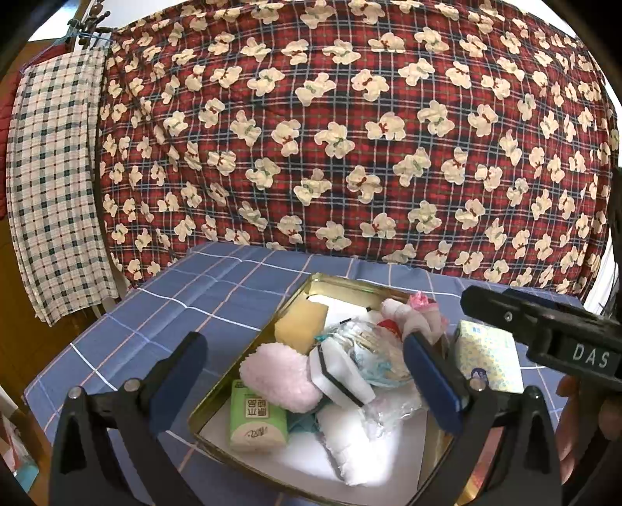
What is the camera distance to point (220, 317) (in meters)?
0.338

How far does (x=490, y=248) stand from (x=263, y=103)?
60.2cm

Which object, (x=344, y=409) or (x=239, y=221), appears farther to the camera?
(x=239, y=221)

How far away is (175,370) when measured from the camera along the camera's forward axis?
0.074 meters

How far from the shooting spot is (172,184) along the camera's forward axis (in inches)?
22.67

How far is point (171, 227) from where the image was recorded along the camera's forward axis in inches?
24.79

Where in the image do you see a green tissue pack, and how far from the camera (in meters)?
[254,420], 0.165 meters

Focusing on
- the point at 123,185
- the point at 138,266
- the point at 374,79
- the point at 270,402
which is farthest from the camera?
the point at 138,266

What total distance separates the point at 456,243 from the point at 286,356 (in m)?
0.457

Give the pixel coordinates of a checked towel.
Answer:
[50, 175]

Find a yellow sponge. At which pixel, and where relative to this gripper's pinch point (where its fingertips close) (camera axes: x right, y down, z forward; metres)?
(301, 325), offset (-0.002, 0.027, 0.115)

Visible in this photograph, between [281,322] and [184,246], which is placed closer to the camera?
[281,322]

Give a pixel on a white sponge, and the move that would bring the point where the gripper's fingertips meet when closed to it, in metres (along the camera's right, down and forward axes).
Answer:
(338, 369), offset (0.028, 0.047, 0.044)

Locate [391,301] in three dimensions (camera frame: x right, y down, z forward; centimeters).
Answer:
(11.9, 4.7, 30.7)

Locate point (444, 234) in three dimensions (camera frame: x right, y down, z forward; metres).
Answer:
(0.306, -0.068, 0.450)

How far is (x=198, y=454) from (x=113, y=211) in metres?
0.814

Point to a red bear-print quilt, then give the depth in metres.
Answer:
(350, 136), 0.396 metres

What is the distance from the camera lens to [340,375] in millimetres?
172

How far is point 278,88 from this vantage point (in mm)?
378

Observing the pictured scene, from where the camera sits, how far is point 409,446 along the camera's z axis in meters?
0.161

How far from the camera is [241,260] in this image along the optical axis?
51.3cm

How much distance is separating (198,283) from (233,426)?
0.310 meters

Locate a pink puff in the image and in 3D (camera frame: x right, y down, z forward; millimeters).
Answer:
[276, 373], at (-23, 87, 178)
